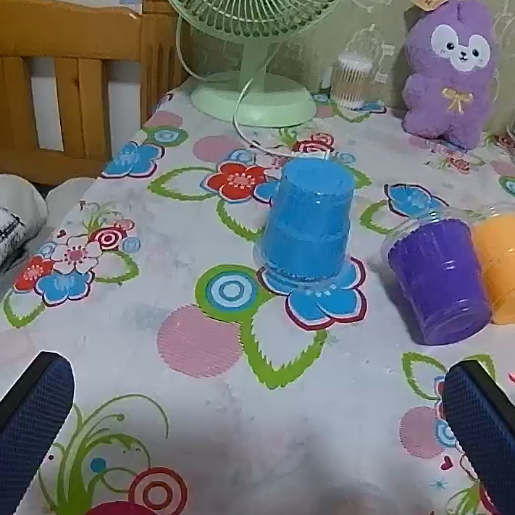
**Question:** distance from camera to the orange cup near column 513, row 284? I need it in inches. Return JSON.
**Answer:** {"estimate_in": 11.6}

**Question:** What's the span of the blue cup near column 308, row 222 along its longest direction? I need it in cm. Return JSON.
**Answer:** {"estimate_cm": 9.5}

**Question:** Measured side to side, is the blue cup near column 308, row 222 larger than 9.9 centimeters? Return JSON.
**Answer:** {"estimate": false}

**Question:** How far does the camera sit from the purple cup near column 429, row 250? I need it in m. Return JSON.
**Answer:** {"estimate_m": 0.296}

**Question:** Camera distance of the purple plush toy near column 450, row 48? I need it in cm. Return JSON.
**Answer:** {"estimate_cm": 54.2}

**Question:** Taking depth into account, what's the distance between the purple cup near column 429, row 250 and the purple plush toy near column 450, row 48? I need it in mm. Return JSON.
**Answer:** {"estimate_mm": 391}

